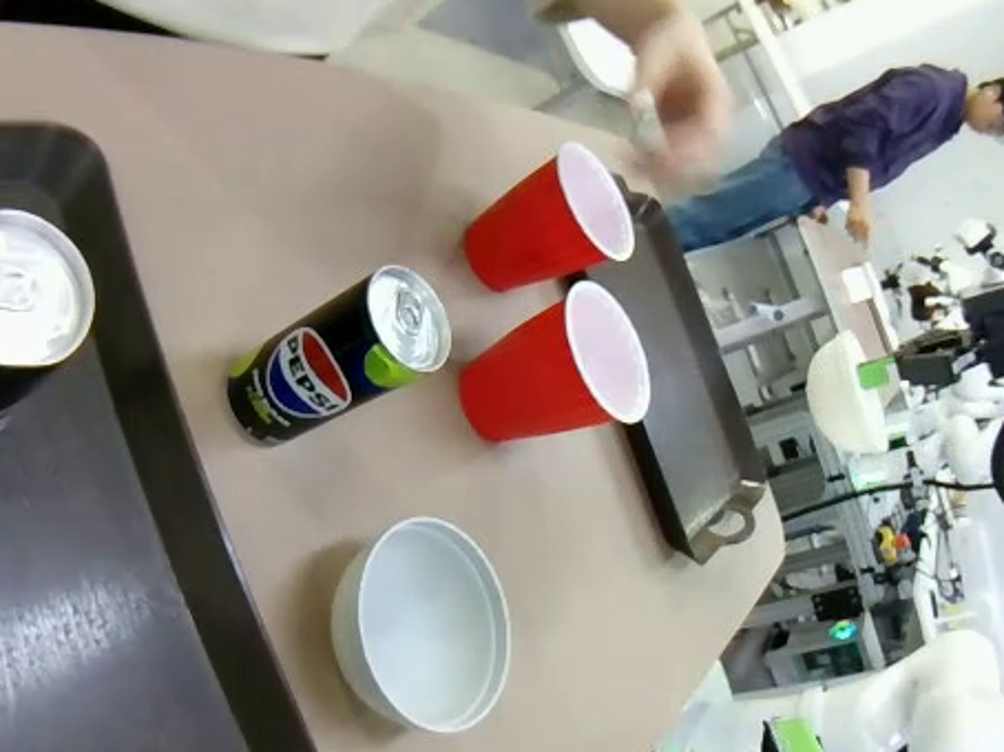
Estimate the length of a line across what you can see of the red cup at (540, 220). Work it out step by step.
Actual span ≈ 7.9 cm
Endpoints: (514, 189), (581, 269)
Apparent span = √((581 - 514)² + (269 - 189)²) = 104 px
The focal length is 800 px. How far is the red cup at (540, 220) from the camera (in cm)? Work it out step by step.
Depth = focal length × actual span / apparent span = 800 × 7.9 / 104 = 60.8 cm
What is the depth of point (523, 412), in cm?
53.3
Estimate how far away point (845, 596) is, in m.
2.626
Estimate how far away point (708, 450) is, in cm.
91.7
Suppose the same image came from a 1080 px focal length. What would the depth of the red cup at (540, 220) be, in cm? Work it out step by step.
Depth = focal length × actual span / apparent span = 1080 × 7.9 / 104 = 82.0 cm
